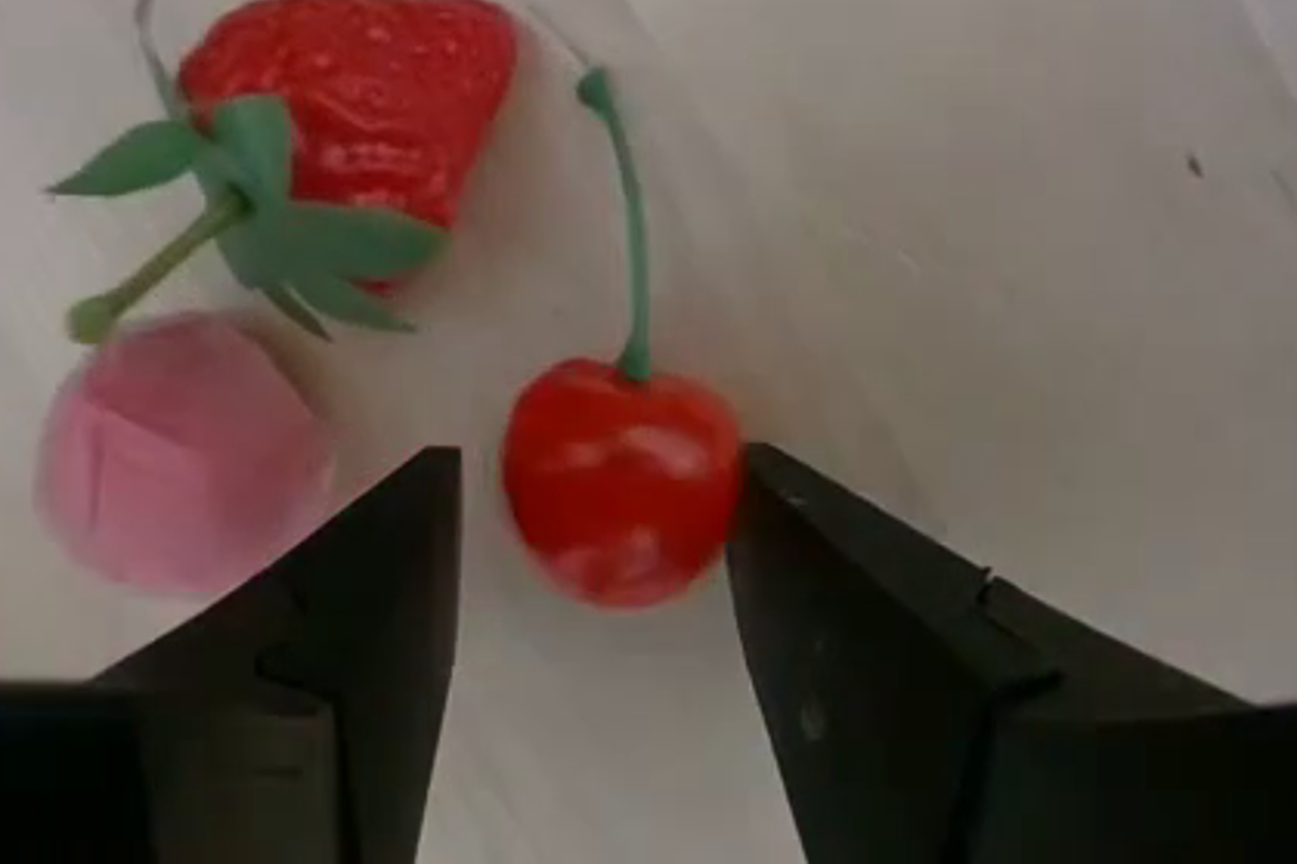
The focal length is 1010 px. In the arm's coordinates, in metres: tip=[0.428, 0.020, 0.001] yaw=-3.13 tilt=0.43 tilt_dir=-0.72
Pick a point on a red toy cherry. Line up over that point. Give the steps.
Red toy cherry: at (620, 447)
Going straight down, the gripper lands at: (603, 491)
Error right in the image ≈ 0.004 m
Error up in the image ≈ 0.007 m
Image right, in the arm's axes = (cos(yaw), sin(yaw)) = (cos(-3.13), sin(-3.13)) = (-1.000, -0.012)
Image up, in the arm's axes = (-sin(yaw), cos(yaw)) = (0.012, -1.000)
Move = error right · image right + error up · image up = 0.004 · (-1.000, -0.012) + 0.007 · (0.012, -1.000) = (-0.004, -0.007) m
Target = tip + move = (0.428, 0.020) + (-0.004, -0.007) = (0.424, 0.013) m
Distance to move = √((-0.004)² + (-0.007)²) = 0.008 m
Lined up before the move (within 0.02 m)? 0.008 < 0.02, so yes
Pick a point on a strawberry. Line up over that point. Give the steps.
Strawberry: at (332, 94)
Going straight down, the gripper lands at: (603, 491)
Error right in the image ≈ -0.019 m
Error up in the image ≈ 0.040 m
Image right, in the arm's axes = (cos(yaw), sin(yaw)) = (cos(-3.13), sin(-3.13)) = (-1.000, -0.012)
Image up, in the arm's axes = (-sin(yaw), cos(yaw)) = (0.012, -1.000)
Move = error right · image right + error up · image up = -0.019 · (-1.000, -0.012) + 0.040 · (0.012, -1.000) = (0.019, -0.040) m
Target = tip + move = (0.428, 0.020) + (0.019, -0.040) = (0.447, -0.020) m
Distance to move = √(0.019² + (-0.040)²) = 0.044 m
Lined up before the move (within 0.02 m)? 0.044 ≥ 0.02, so no
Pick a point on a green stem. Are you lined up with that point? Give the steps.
Green stem: at (215, 224)
Going straight down, the gripper lands at: (603, 491)
Error right in the image ≈ -0.032 m
Error up in the image ≈ 0.028 m
Image right, in the arm's axes = (cos(yaw), sin(yaw)) = (cos(-3.13), sin(-3.13)) = (-1.000, -0.012)
Image up, in the arm's axes = (-sin(yaw), cos(yaw)) = (0.012, -1.000)
Move = error right · image right + error up · image up = -0.032 · (-1.000, -0.012) + 0.028 · (0.012, -1.000) = (0.032, -0.028) m
Target = tip + move = (0.428, 0.020) + (0.032, -0.028) = (0.460, -0.008) m
Distance to move = √(0.032² + (-0.028)²) = 0.043 m
Lined up (within 0.02 m)? 0.043 ≥ 0.02, so no
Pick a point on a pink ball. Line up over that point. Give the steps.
Pink ball: at (187, 456)
Going straight down, the gripper lands at: (603, 491)
Error right in the image ≈ -0.037 m
Error up in the image ≈ 0.005 m
Image right, in the arm's axes = (cos(yaw), sin(yaw)) = (cos(-3.13), sin(-3.13)) = (-1.000, -0.012)
Image up, in the arm's axes = (-sin(yaw), cos(yaw)) = (0.012, -1.000)
Move = error right · image right + error up · image up = -0.037 · (-1.000, -0.012) + 0.005 · (0.012, -1.000) = (0.037, -0.005) m
Target = tip + move = (0.428, 0.020) + (0.037, -0.005) = (0.465, 0.015) m
Distance to move = √(0.037² + (-0.005)²) = 0.037 m
Lined up before the move (within 0.02 m)? 0.037 ≥ 0.02, so no
